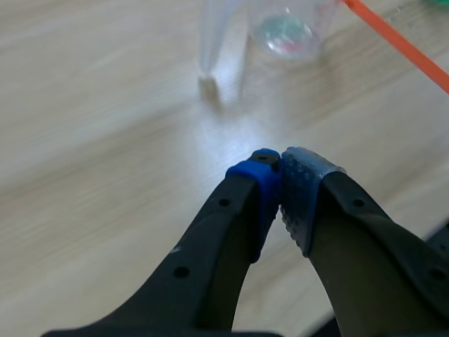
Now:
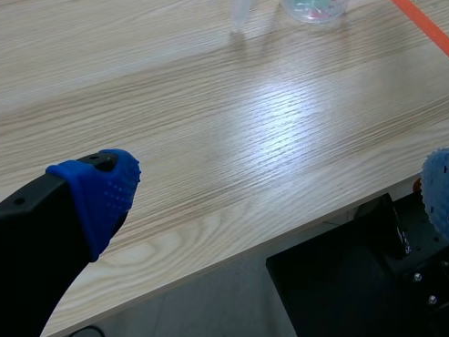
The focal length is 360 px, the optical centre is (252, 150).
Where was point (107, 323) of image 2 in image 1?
out of view
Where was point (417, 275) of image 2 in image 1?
hidden
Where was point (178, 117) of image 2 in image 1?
[153, 197]
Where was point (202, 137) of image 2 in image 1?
[187, 219]
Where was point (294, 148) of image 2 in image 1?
hidden
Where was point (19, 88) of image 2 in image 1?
out of view
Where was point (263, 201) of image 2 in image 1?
[274, 294]
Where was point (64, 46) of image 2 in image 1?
out of view
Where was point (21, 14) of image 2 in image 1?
out of view
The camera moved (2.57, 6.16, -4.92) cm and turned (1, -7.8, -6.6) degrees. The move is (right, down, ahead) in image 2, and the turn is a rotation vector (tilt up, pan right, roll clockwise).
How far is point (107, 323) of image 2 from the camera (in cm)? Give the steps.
Same point in image 1: out of view, so can't triangulate
Depth ~ 84.5 cm
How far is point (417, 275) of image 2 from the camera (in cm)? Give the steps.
Same point in image 1: hidden, so can't triangulate
Depth ~ 45.3 cm
